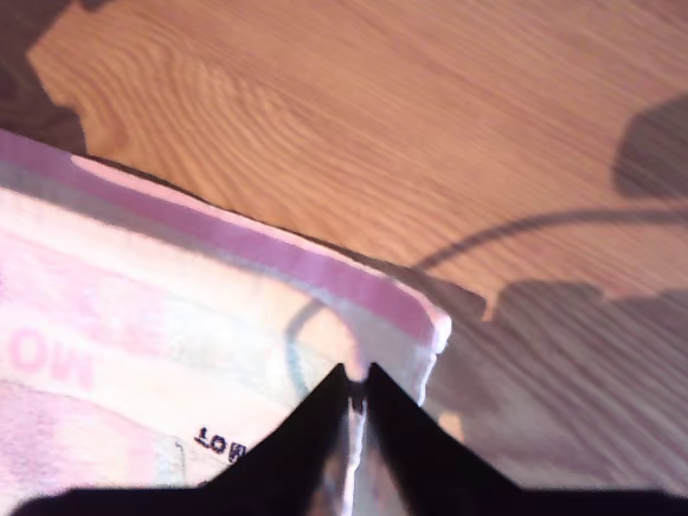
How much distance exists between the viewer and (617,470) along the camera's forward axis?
15.1 centimetres

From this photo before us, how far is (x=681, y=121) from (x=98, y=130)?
0.661 feet

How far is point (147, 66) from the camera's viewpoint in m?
0.208

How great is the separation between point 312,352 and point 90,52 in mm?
152

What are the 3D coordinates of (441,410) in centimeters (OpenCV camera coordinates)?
(3.1, 4.8, 16.7)

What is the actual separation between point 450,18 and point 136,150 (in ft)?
0.406

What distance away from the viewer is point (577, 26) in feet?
0.528

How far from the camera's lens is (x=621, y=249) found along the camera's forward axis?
154 mm

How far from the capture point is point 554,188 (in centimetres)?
16.0

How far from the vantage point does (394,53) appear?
17.8cm

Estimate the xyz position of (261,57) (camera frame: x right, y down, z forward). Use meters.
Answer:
(-0.029, -0.071, 0.193)

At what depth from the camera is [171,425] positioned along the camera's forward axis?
0.184 metres

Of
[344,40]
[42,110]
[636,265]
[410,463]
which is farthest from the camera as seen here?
[42,110]

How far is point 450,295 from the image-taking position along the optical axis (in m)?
0.168

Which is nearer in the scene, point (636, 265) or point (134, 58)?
point (636, 265)

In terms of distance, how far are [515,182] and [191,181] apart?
11.5 cm

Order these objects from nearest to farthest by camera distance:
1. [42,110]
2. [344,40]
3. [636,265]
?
[636,265]
[344,40]
[42,110]

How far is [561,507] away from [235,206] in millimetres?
159

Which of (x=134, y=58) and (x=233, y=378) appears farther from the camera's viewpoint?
(x=134, y=58)

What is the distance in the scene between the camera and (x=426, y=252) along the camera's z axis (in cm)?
17.1

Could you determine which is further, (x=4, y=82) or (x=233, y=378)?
(x=4, y=82)

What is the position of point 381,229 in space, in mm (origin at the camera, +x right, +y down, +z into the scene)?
(13, -10, 176)

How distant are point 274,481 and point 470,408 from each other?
10.0 centimetres
